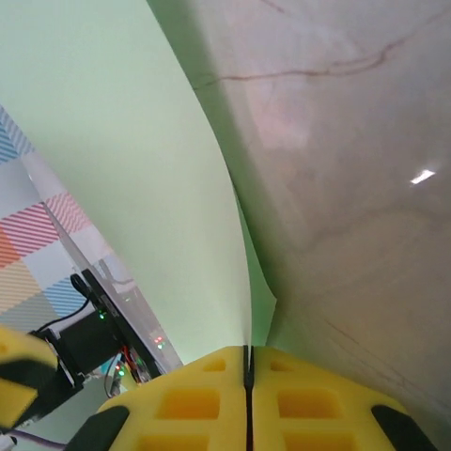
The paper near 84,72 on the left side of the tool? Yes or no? Yes.
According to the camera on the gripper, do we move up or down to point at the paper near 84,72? up
